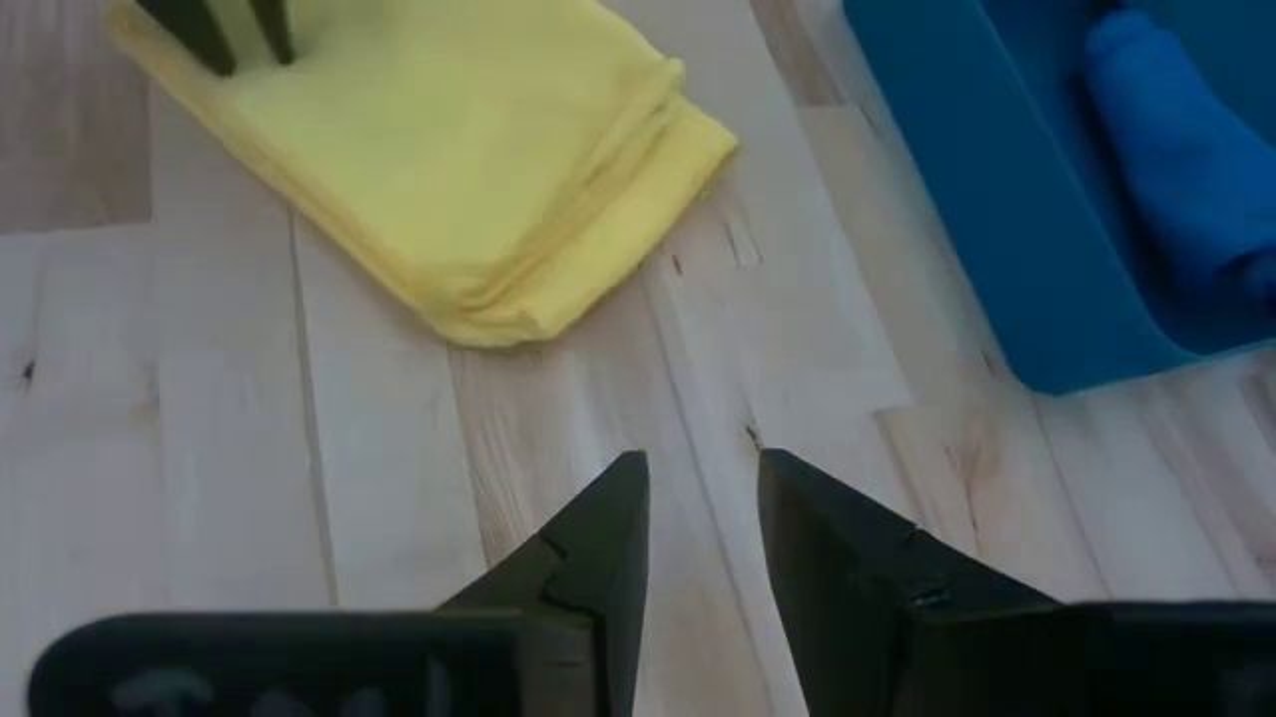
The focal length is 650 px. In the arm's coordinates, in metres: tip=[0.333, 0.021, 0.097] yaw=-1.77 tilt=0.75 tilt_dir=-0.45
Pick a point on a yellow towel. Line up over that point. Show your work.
Yellow towel: at (475, 130)
Spot straight below the gripper: (592, 536)
Gap right in the image: about -0.050 m
Gap up in the image: about 0.145 m
Image right, in the arm's axes = (cos(yaw), sin(yaw)) = (cos(-1.77), sin(-1.77)) = (-0.198, -0.980)
Image up, in the arm's axes = (-sin(yaw), cos(yaw)) = (0.980, -0.198)
Move = gap right * image right + gap up * image up = -0.050 * (-0.198, -0.980) + 0.145 * (0.980, -0.198) = (0.152, 0.020) m
Goal = tip + move = (0.333, 0.021) + (0.152, 0.020) = (0.485, 0.041) m
Length of the move = sqrt(0.152^2 + 0.020^2) = 0.153 m
Lined up before the move (within 0.02 m)? 0.153 >= 0.02, so no
